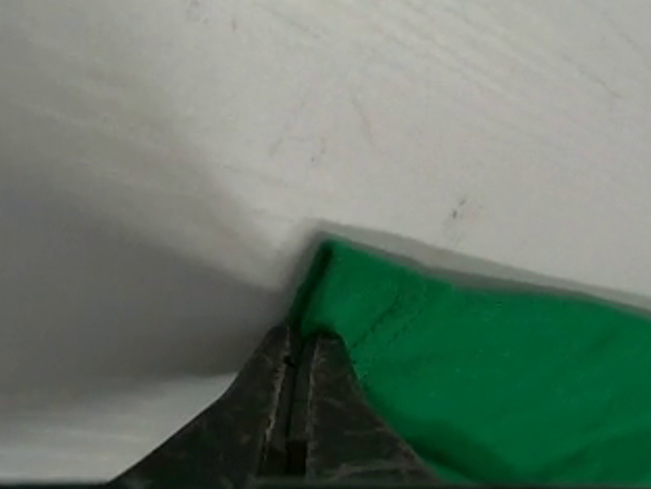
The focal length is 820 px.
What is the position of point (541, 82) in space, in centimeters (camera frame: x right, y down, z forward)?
(3.9, -2.9, 14.8)

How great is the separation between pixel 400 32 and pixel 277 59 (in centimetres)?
2.1

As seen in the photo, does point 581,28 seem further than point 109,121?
Yes

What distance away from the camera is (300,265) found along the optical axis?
143 mm

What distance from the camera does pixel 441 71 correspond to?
0.14 meters

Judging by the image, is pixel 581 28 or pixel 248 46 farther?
pixel 581 28

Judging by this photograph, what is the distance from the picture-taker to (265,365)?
0.12 metres

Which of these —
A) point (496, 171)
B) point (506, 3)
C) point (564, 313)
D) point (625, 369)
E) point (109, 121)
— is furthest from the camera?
point (625, 369)

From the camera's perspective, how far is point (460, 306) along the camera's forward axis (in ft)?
0.54

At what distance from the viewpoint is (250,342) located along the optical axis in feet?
0.48

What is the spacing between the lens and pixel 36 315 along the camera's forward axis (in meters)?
0.12

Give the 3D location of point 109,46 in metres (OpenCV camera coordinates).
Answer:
(-0.028, -0.025, 0.106)

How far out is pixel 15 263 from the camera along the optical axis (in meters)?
0.12

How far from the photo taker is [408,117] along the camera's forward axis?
0.14 metres

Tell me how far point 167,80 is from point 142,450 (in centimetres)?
7.0

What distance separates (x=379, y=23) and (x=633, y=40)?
0.194ft

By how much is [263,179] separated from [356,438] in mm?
50

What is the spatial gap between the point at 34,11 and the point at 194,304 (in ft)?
0.18

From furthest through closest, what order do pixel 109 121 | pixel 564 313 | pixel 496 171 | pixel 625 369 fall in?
pixel 625 369 → pixel 564 313 → pixel 496 171 → pixel 109 121

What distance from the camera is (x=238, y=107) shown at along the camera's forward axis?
0.12m

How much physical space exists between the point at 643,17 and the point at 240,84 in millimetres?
82

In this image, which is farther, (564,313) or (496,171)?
(564,313)

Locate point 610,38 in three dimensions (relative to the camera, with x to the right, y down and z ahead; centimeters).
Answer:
(5.3, -3.8, 15.1)
